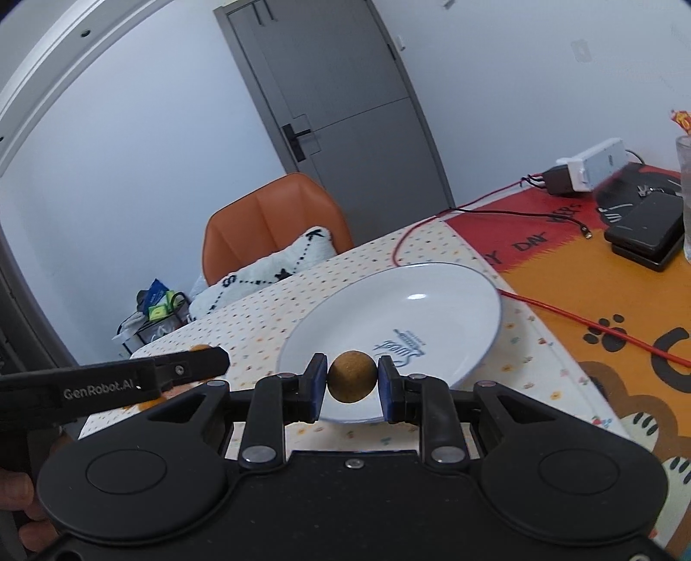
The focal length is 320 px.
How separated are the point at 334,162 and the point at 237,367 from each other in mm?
1638

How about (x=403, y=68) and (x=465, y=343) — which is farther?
(x=403, y=68)

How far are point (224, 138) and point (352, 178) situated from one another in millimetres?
822

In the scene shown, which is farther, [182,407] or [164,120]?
[164,120]

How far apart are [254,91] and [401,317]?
1811 mm

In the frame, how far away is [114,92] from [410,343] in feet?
7.87

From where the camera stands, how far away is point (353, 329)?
346 millimetres

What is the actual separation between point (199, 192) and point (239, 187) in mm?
272

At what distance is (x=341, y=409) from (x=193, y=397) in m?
0.17

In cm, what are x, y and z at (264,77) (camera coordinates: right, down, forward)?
(-52.4, -121.0, 153.6)

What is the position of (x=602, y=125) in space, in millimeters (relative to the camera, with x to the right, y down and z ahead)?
(585, -378, 522)

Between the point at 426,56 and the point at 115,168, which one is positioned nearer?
the point at 426,56

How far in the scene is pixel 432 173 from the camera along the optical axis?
188.5 cm

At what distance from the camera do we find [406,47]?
138.7 cm

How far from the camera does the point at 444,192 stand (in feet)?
6.37

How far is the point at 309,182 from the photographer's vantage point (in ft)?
3.19

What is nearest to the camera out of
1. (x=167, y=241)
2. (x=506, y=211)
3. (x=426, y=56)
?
(x=506, y=211)

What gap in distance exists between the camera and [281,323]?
45.1 centimetres

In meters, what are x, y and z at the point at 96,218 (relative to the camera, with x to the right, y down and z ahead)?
(-1.859, -0.480, 1.726)

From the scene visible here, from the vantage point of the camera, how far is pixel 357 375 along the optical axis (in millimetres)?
123

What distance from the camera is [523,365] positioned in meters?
0.22

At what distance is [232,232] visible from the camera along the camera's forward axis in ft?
3.24

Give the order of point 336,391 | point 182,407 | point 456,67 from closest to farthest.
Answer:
point 182,407 → point 336,391 → point 456,67
